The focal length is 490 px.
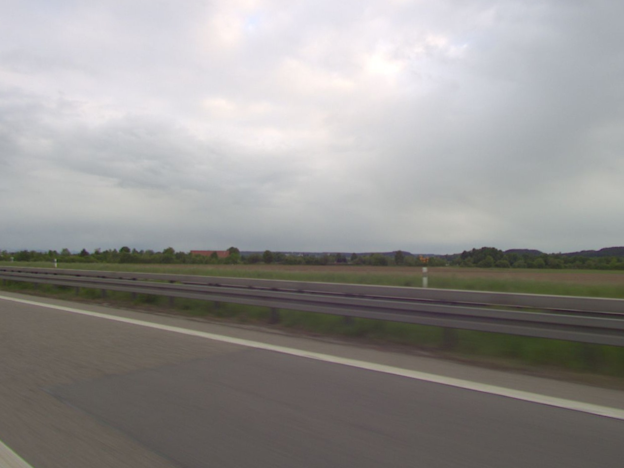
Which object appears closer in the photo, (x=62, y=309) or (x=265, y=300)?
(x=265, y=300)

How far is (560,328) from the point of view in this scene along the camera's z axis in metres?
6.00

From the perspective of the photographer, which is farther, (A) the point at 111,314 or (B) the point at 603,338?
(A) the point at 111,314

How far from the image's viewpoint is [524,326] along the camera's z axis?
6240 mm

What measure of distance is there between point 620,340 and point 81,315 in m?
11.1

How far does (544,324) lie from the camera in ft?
20.7

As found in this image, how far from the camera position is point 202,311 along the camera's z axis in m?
11.6

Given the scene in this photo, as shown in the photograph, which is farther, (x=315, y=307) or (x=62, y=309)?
(x=62, y=309)

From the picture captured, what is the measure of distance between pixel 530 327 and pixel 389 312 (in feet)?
7.29

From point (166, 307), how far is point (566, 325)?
9.94 m

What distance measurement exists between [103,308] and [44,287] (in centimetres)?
837

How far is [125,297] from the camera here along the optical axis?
49.0 ft

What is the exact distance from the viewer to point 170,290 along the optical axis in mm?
12284

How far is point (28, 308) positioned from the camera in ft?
44.8

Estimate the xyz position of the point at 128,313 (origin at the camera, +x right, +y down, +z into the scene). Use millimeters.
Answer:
(-4452, 1880, 12140)

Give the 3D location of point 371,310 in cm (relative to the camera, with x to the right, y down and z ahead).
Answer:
(97, 122, 798)

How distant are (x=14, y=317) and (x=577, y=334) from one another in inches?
463

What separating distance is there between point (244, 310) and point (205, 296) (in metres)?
0.93

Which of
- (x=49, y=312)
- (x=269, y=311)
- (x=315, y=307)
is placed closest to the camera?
(x=315, y=307)

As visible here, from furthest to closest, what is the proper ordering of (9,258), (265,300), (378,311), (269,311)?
(9,258) → (269,311) → (265,300) → (378,311)

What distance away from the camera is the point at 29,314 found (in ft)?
40.1

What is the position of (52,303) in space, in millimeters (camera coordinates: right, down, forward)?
(-7617, 1984, 14802)

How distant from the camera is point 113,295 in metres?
15.7
